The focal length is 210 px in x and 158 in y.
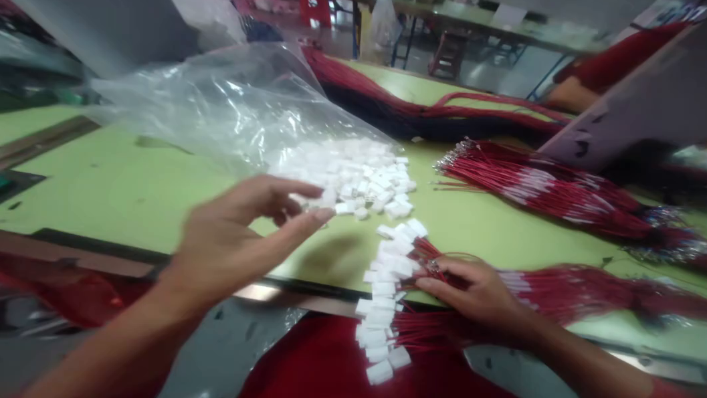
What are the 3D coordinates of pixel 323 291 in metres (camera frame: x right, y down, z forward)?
(-0.039, 0.173, 0.307)

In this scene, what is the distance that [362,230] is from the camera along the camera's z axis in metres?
0.355

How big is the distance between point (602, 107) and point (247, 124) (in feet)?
1.908

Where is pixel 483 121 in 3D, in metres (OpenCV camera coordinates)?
(0.369, -0.290, 0.549)

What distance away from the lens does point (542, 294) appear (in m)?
0.248

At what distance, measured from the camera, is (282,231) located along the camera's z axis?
0.170m

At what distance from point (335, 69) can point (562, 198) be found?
2.627ft

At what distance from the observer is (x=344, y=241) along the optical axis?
1.136 ft

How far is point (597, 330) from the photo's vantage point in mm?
238

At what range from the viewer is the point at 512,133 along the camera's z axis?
1.778 feet

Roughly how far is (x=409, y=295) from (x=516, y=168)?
40.2 cm

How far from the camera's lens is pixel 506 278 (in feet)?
0.837

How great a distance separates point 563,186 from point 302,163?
501 millimetres

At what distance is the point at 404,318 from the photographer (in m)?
0.251

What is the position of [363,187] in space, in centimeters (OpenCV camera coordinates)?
(2.0, -2.7, 37.6)

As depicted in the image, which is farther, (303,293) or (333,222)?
(333,222)

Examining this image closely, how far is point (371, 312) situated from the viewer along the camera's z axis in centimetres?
22.6

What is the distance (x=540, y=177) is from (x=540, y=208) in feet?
0.263

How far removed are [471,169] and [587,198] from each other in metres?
0.225
